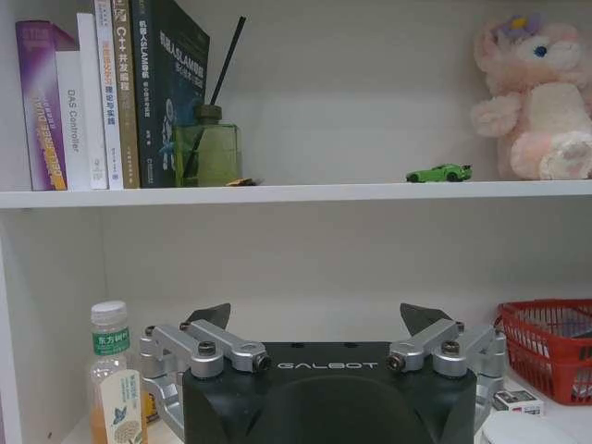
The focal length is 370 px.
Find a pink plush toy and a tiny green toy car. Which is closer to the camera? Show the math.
Pink plush toy: at (535, 65), depth ≈ 55.2 cm
Tiny green toy car: at (449, 171), depth ≈ 46.3 cm
Depths: 46.3 < 55.2
Closer to the camera: tiny green toy car
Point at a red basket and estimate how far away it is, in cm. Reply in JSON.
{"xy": [564, 356], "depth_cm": 54.3}
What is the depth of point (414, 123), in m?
0.66
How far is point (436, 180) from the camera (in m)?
0.47
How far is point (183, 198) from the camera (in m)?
0.41
